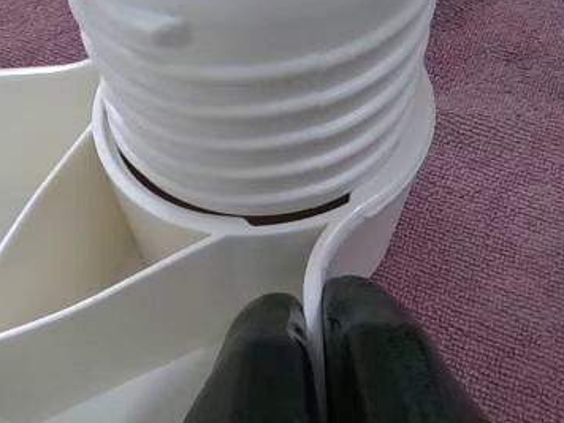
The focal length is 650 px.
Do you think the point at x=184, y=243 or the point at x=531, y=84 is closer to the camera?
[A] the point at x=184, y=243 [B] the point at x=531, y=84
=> [A]
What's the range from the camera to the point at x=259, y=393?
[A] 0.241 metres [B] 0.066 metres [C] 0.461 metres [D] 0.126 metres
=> [B]
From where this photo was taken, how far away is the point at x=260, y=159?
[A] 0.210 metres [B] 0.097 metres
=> [B]
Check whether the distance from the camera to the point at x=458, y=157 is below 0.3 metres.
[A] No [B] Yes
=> [B]
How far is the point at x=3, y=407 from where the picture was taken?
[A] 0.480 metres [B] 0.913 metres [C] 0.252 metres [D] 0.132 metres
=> [D]
